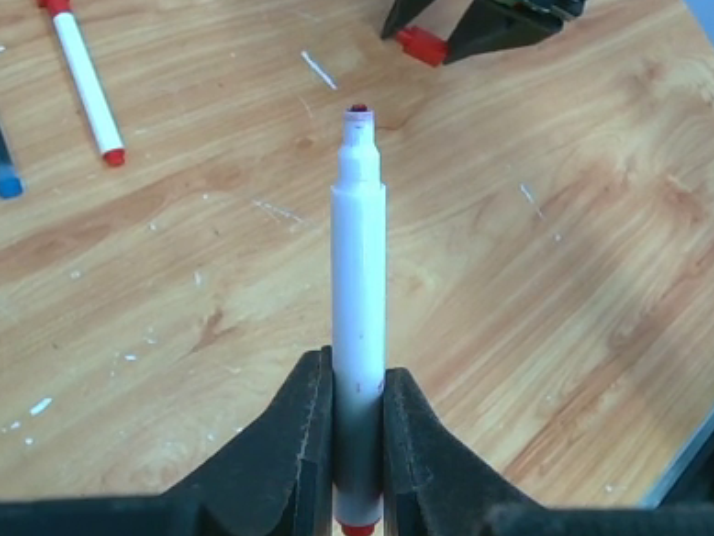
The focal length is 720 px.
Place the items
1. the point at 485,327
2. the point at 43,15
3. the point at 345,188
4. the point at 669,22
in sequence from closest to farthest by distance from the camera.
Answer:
the point at 345,188
the point at 43,15
the point at 485,327
the point at 669,22

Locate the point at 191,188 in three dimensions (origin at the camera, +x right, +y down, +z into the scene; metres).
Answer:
(-0.075, -0.036, 0.327)

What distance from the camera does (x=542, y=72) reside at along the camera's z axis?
0.476 m

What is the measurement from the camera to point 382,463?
0.127m

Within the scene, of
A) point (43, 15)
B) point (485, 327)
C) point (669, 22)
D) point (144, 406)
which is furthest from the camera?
point (669, 22)

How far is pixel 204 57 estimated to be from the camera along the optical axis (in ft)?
1.164

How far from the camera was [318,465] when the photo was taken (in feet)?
0.325

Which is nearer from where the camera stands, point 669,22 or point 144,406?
point 144,406

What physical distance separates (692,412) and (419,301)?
202 millimetres

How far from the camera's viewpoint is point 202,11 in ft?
1.192

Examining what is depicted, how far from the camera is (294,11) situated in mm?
392

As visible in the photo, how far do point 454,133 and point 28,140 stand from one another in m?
0.228

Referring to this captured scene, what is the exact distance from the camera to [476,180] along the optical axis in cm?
41.4

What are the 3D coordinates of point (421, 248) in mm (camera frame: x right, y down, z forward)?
(34, -10, 378)

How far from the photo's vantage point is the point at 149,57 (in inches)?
13.38

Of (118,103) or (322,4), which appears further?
(322,4)

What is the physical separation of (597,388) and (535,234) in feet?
0.314

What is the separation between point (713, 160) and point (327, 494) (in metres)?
0.515

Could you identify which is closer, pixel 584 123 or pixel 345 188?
pixel 345 188

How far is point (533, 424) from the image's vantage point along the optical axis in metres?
0.374

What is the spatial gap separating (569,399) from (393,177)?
15.6 cm

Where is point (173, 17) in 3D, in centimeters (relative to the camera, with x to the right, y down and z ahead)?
(-9.0, -12.3, 35.4)

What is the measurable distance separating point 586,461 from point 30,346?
282 millimetres
